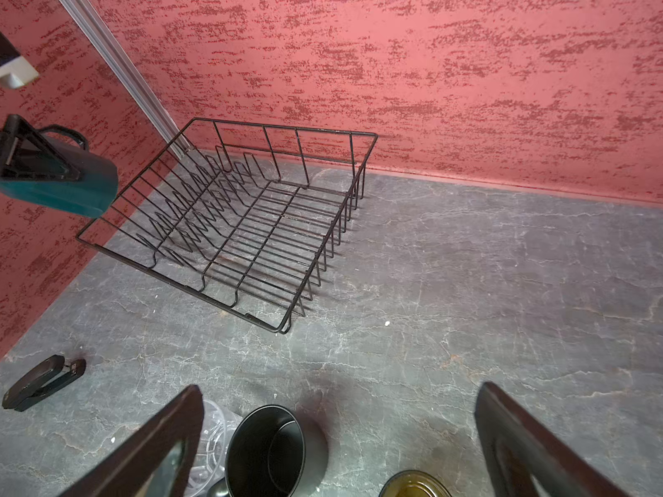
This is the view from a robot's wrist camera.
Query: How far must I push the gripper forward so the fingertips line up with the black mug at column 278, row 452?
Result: 0.137 meters from the fingertips.
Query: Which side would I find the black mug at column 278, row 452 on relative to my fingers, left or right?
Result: That's left.
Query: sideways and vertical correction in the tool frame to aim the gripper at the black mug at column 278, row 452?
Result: Move 0.072 meters left and 0.282 meters down.
